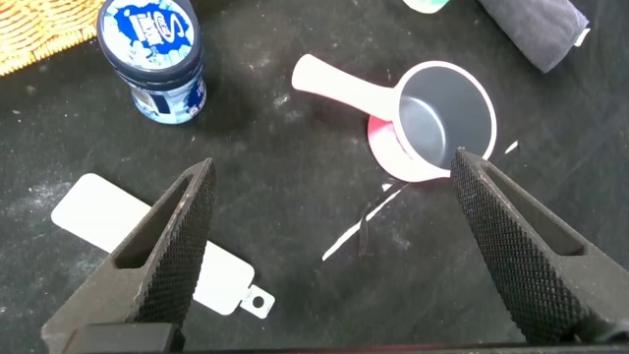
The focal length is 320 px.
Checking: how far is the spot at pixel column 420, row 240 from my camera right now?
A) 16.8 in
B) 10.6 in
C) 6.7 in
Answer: B
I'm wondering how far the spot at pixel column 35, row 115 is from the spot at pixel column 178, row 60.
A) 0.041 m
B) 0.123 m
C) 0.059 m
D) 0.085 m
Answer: B
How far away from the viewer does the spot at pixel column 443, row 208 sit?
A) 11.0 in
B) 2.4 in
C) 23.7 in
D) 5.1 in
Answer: A
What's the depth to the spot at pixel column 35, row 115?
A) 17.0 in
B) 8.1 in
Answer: B
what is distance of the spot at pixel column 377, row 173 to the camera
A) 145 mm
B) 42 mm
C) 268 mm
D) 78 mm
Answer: C
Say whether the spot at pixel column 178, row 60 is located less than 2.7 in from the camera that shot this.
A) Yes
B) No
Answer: B
